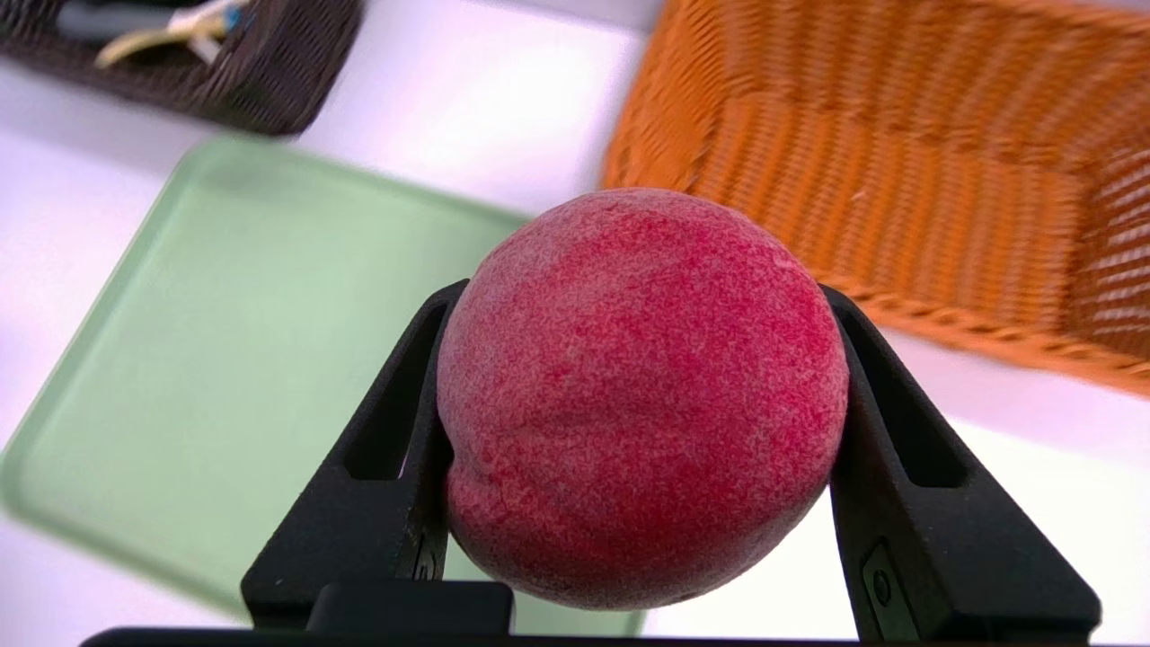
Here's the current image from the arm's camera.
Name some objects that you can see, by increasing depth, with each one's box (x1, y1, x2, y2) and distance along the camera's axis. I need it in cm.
- dark brown wicker basket: [0, 0, 361, 135]; 34.4 cm
- orange wicker basket: [604, 0, 1150, 395]; 35.6 cm
- green cutting board: [0, 138, 640, 635]; 36.9 cm
- yellow handled utensil: [95, 0, 249, 68]; 40.8 cm

